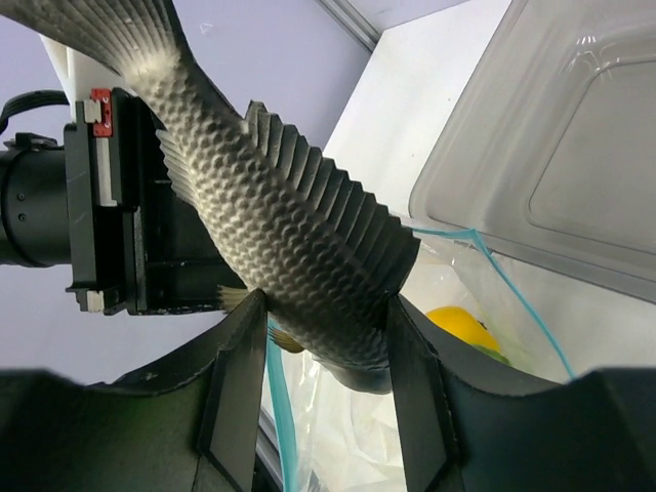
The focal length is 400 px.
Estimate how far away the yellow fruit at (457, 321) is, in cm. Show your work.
Physical size ≈ 6.9 cm
Endpoints: (435, 309), (498, 345)
Size in the image = sqrt((498 - 435)^2 + (345 - 309)^2) = 73 px
Distance from the camera = focal length * physical size / size in the image = 400 * 6.9 / 73 = 37.8 cm
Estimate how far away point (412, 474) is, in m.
0.10
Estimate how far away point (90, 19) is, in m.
0.11
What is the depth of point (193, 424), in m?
0.07
